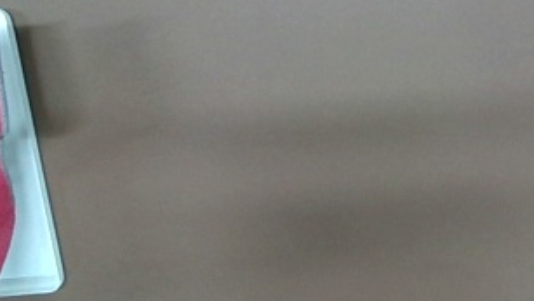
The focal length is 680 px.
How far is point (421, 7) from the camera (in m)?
0.526
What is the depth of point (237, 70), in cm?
53.9
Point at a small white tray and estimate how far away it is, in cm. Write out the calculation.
Pixel: (32, 270)
Edge pixels: (1, 10), (26, 294)
Size in pixels = √((26 − 1)² + (294 − 10)²) = 285 px
True size ≈ 24.3 cm
Depth = focal length × true size ÷ size in pixels = 680 × 24.3 ÷ 285 = 58.0 cm
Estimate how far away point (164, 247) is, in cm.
57.0
